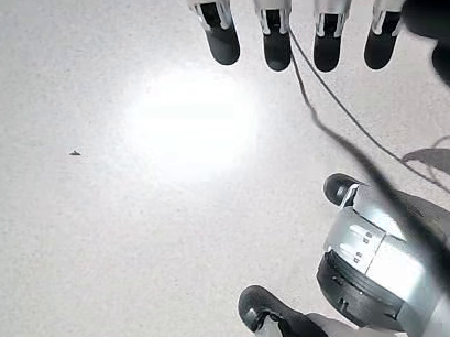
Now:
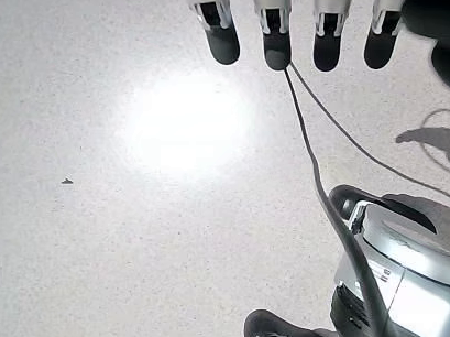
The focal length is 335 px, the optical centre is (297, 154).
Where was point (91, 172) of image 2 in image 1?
[99, 146]
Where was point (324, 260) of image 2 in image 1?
[315, 245]
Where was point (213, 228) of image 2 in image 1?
[211, 208]
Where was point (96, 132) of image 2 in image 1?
[106, 109]
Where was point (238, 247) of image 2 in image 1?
[233, 227]
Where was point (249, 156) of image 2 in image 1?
[250, 141]
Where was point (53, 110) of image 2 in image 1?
[67, 85]
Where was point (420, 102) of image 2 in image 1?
[419, 100]
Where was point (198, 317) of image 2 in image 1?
[190, 293]
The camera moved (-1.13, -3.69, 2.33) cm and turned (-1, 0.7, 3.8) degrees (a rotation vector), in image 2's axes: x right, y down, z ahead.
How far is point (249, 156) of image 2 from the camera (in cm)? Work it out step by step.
Same point in image 1: (250, 141)
Lens distortion: small
With the camera's turn undone = (250, 141) rotated by (1, -0.7, -3.8) degrees = (245, 138)
Disparity in y = 138 - 156 = -18 px
Pixels from centre = 138 - 154 = -16 px
Depth = (focal length * move down - pixels from centre * move ahead) / disparity = (335 * (-3.69) - (-16) * 2.33) / (-18) = (-1236.15 - (-37.28)) / (-18) = -1198.87 / (-18) = 66.6 cm
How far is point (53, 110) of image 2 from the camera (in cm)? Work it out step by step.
Same point in image 1: (67, 85)
Lens distortion: small
With the camera's turn undone = (67, 85) rotated by (1, -0.7, -3.8) degrees = (56, 94)
Disparity in y = 94 - 110 = -16 px
Pixels from centre = 94 - 154 = -60 px
Depth = (focal length * move down - pixels from centre * move ahead) / disparity = (335 * (-3.69) - (-60) * 2.33) / (-16) = (-1236.15 - (-139.8)) / (-16) = -1096.35 / (-16) = 68.5 cm
